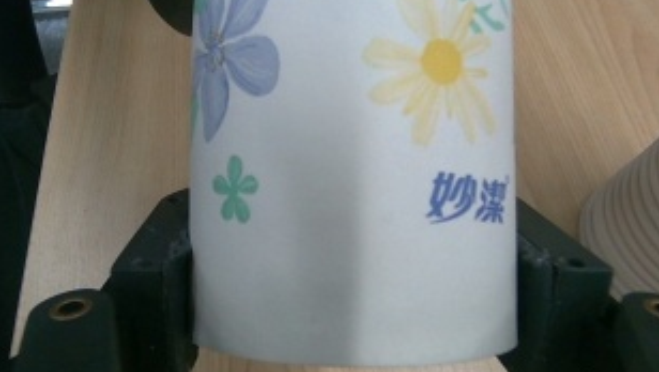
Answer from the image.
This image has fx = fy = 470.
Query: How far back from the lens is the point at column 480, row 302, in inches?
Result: 2.7 inches.
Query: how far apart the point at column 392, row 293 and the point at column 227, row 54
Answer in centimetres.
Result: 4.2 centimetres.
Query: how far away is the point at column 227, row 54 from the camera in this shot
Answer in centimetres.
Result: 6.9 centimetres.
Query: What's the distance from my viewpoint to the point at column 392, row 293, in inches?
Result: 2.5 inches.
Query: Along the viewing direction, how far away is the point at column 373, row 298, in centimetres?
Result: 6.2 centimetres.
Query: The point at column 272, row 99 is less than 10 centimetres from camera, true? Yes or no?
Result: Yes.
